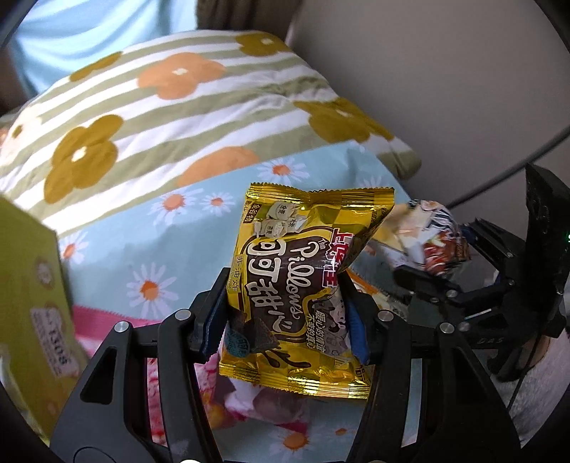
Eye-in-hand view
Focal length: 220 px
**Question:** Compute the depth of the gold cocoa-pillow snack bag near (303, 249) in camera coordinates.
A) 4cm
B) 6cm
C) 9cm
D) 14cm
**Answer:** C

**Question:** If I'm looking through this camera, how far away is the surface at (161, 272)?
A) 18cm
B) 10cm
**Answer:** A

**Question:** Between the wall near (445, 89) and the chip bag near (438, 235), which is at greater depth?
A) the chip bag
B) the wall
**Answer:** B

**Question:** In this picture, how far from the camera is the surface at (401, 194)?
A) 12cm
B) 41cm
C) 18cm
D) 27cm
**Answer:** D

**Question:** Can you tell how far the surface at (416, 208) is from the camera?
A) 5cm
B) 17cm
C) 3cm
D) 9cm
**Answer:** B

**Question:** Give the depth of the surface at (270, 330) relative to the camera.
A) 1cm
B) 9cm
C) 5cm
D) 2cm
**Answer:** B

**Question:** For this image, determine the depth of the surface at (224, 295).
A) 28cm
B) 16cm
C) 49cm
D) 9cm
**Answer:** D

**Question:** From the camera, how far is the surface at (307, 36)?
A) 79cm
B) 161cm
**Answer:** A

